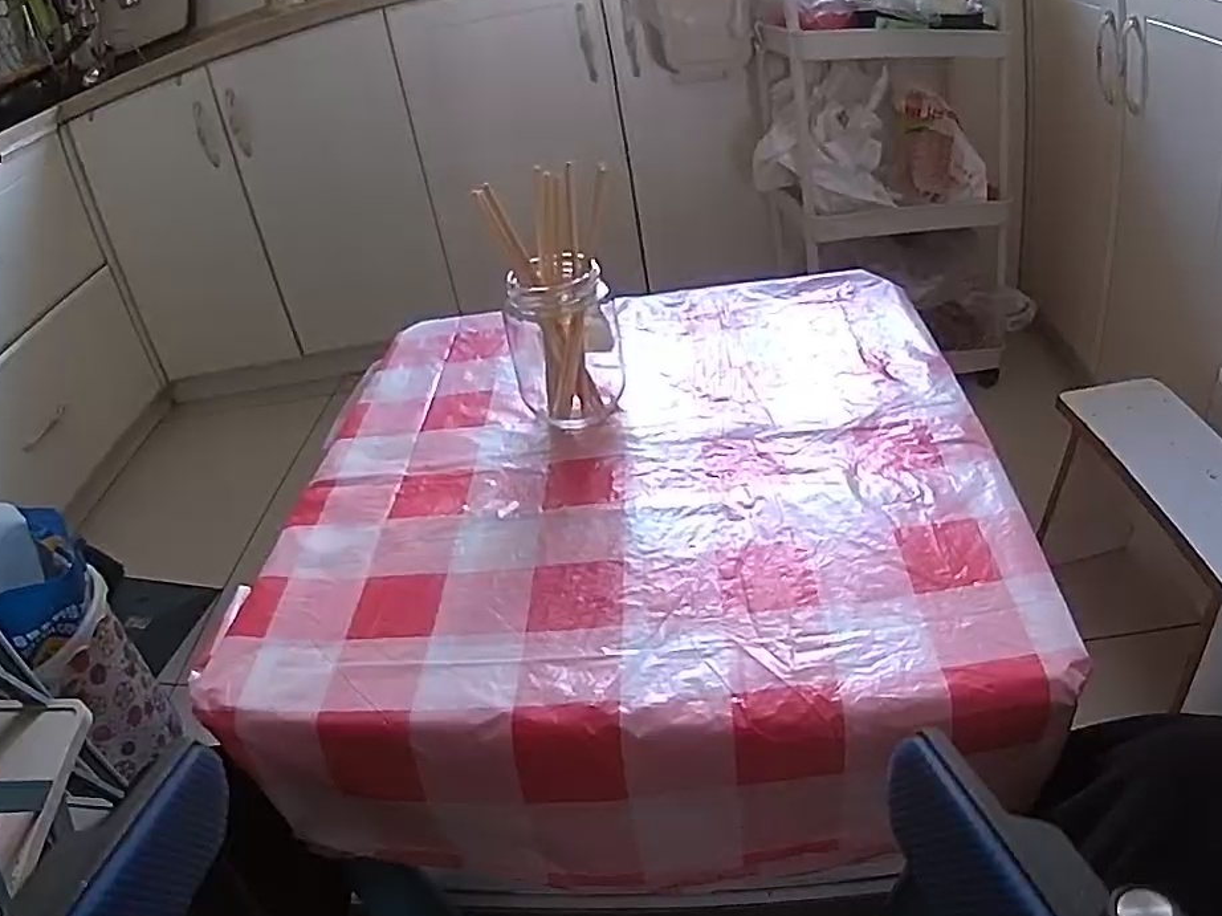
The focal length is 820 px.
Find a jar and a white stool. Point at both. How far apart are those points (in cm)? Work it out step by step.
Jar: at (563, 328), depth ~ 56.5 cm
White stool: at (1174, 454), depth ~ 69.0 cm
Offset in the image plane ~ 66.0 cm
Depth offset = 69.0 - 56.5 = 12.5 cm
Straight-line distance = sqrt(offset in the image plane**2 + depth offset**2) = sqrt(66.0**2 + 12.5**2) = 67.2 cm
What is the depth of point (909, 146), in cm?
113.9
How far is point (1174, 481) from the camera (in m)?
0.662
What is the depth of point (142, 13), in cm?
150.1
